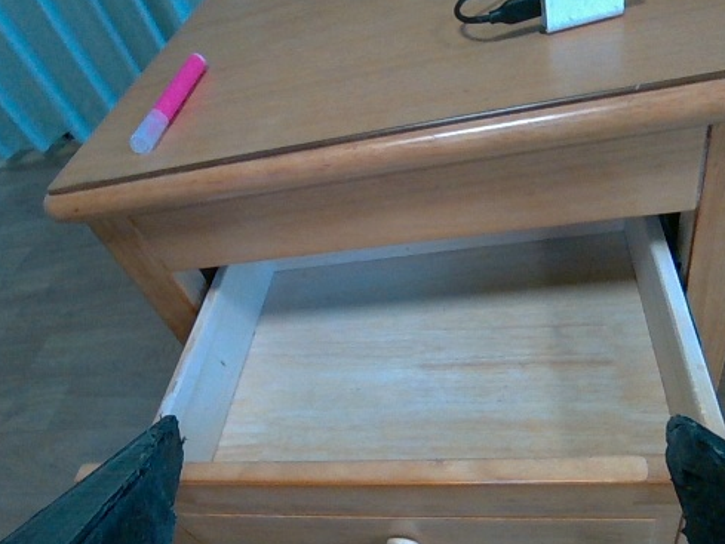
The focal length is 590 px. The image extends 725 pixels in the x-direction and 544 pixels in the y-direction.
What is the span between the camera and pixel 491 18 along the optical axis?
1.234 ft

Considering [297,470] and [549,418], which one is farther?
[549,418]

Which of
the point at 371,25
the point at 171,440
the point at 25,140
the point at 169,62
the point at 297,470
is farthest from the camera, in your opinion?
the point at 25,140

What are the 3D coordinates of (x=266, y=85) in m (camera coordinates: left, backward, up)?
(0.071, -0.443, 0.138)

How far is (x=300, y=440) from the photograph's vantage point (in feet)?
1.489

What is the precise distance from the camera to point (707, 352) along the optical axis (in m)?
0.451

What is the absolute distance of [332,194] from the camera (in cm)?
38.7

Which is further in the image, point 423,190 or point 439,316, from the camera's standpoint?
point 439,316

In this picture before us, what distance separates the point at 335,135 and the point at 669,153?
19.1 cm

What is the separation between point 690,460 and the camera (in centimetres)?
9.0

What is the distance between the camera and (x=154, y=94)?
494 millimetres

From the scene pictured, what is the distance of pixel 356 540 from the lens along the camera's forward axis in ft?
1.134

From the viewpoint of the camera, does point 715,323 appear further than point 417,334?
No

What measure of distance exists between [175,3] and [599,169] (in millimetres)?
1233

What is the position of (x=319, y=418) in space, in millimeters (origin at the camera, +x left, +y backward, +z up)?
(34, -464, -117)

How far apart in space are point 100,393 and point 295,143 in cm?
81.0

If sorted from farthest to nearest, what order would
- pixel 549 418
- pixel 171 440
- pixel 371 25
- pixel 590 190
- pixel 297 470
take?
pixel 371 25 > pixel 549 418 > pixel 590 190 > pixel 297 470 > pixel 171 440

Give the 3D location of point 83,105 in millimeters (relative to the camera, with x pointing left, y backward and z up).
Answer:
(789, -1685, 469)

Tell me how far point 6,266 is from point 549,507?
150.4 centimetres

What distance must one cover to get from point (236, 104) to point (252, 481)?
0.868ft

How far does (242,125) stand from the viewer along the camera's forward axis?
0.406m

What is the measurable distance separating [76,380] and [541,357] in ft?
2.938

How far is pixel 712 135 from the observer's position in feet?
1.053
